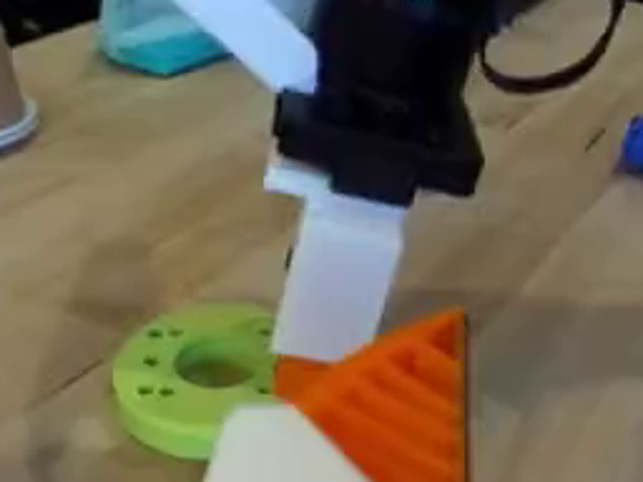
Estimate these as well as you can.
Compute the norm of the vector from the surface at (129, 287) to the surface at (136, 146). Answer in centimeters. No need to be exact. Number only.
16
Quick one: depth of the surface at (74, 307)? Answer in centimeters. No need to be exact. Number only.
47
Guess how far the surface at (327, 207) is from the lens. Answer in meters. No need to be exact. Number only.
0.30
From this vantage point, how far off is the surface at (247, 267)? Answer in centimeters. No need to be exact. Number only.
51
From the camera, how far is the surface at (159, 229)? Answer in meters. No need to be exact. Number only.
0.54
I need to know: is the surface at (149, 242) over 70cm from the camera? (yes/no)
no
